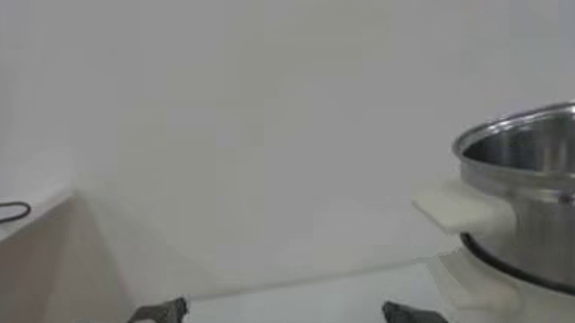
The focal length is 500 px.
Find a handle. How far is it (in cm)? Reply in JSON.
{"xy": [464, 210], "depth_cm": 34.5}
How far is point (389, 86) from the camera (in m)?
0.67
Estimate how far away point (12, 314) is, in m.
0.79
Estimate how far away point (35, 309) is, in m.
0.78
